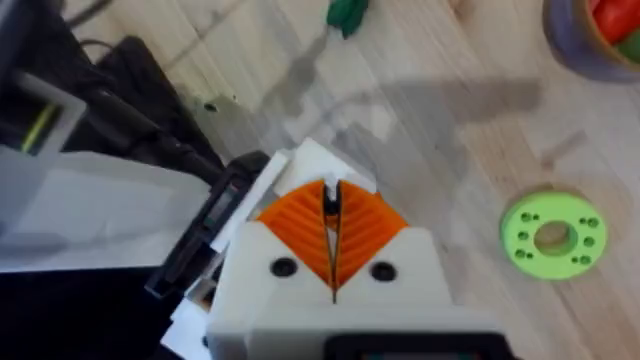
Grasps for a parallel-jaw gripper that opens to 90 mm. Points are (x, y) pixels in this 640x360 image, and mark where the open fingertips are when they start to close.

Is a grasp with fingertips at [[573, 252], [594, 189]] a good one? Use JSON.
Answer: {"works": false, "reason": "finger_hits_object"}

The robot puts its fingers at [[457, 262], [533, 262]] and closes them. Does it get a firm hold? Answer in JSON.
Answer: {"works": false, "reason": "finger_hits_object"}

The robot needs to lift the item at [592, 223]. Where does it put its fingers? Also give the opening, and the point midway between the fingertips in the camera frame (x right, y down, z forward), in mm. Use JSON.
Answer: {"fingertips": [[504, 266], [547, 230]], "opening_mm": 55, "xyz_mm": [204, 76, 370]}

